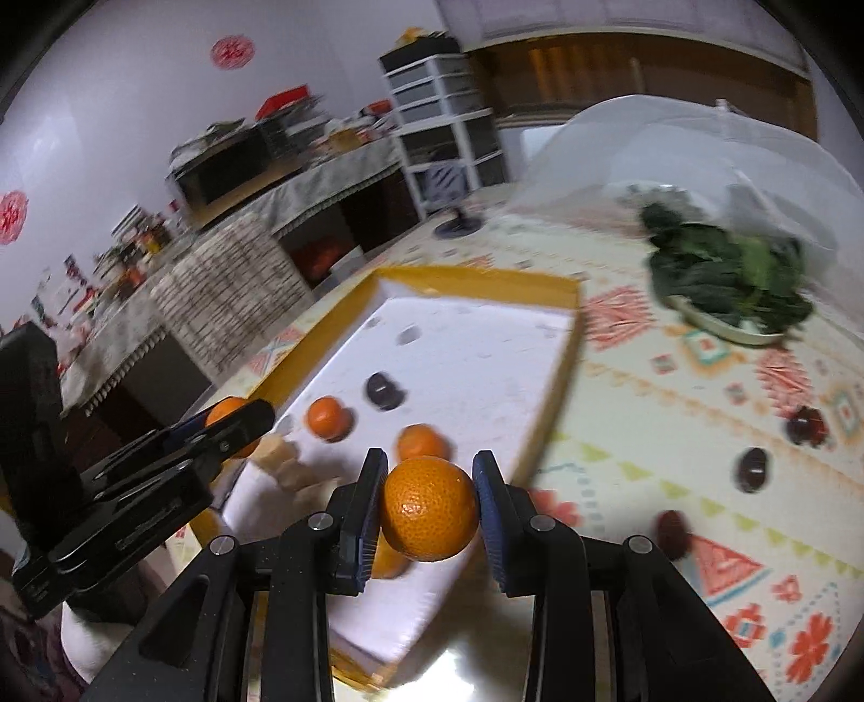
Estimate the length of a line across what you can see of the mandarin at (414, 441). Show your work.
Real size ≈ 3.2 cm
Endpoints: (397, 442), (446, 441)
Apparent size = √((446 − 397)² + (442 − 441)²) = 49 px
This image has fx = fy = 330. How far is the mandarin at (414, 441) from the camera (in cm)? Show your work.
Depth = focal length × real size ÷ apparent size = 330 × 3.2 ÷ 49 = 21.6 cm
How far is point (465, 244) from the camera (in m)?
0.44
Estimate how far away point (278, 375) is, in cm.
29.1
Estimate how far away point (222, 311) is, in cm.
79.2
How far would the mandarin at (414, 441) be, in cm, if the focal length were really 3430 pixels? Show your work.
Depth = focal length × real size ÷ apparent size = 3430 × 3.2 ÷ 49 = 224.0 cm
